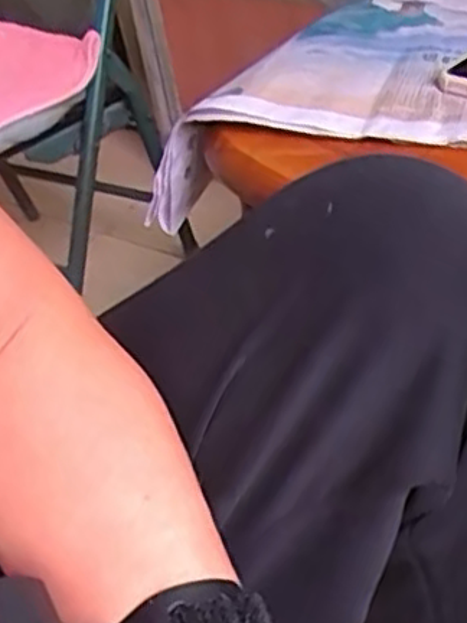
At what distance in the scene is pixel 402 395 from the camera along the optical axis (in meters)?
0.275

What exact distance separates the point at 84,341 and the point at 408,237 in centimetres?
12.1

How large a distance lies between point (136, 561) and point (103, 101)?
0.737 metres

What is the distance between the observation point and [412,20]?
0.624 metres

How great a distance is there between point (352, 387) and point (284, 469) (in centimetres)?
4.0

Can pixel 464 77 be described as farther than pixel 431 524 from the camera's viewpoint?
Yes

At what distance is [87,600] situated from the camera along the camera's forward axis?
25.6cm

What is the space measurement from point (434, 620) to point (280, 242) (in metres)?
0.183

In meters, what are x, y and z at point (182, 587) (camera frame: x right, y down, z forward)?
(-0.016, 0.085, 0.250)

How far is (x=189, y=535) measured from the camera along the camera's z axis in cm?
26.3

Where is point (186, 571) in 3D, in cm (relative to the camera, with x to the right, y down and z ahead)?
(-1.5, 8.2, 25.5)

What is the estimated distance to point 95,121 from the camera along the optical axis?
922mm

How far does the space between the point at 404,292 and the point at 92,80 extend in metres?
0.700

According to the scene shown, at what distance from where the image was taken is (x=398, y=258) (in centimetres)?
27.8

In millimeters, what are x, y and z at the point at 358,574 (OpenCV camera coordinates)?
(47, 100, 306)

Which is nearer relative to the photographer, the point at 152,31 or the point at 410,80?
the point at 410,80

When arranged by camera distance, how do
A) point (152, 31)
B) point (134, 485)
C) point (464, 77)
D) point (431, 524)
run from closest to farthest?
1. point (134, 485)
2. point (431, 524)
3. point (464, 77)
4. point (152, 31)

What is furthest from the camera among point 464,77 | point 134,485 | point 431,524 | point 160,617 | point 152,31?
point 152,31

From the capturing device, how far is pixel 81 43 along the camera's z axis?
2.962 ft

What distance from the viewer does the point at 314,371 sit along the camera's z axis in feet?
0.928

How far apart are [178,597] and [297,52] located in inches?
17.39

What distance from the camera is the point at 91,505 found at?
266mm

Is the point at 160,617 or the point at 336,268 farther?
the point at 336,268
